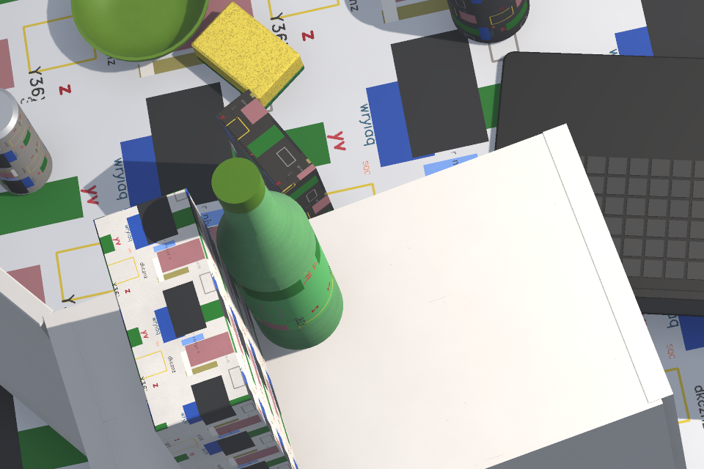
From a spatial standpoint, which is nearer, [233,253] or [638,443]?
[233,253]

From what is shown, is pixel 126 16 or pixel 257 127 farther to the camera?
pixel 126 16

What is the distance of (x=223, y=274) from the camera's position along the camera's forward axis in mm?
1993

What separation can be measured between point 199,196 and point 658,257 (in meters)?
0.42

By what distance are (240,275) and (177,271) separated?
0.07 meters

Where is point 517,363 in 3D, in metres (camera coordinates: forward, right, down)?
(2.072, 0.109, 0.085)

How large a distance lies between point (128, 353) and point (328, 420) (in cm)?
14.6

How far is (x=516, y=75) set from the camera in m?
2.83

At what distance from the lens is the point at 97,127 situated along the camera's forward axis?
9.468ft

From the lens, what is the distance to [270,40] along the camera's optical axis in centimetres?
285.6

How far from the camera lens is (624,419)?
2.05 m

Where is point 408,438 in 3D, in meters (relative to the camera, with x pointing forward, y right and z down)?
(2.065, 0.037, 0.134)

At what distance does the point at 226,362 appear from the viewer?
1.89 metres

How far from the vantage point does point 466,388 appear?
6.794 ft

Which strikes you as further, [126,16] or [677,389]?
[126,16]

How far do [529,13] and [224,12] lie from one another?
27.9 cm

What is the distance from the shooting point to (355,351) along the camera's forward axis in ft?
6.86

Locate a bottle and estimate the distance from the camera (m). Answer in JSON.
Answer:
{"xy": [275, 259], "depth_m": 1.958}
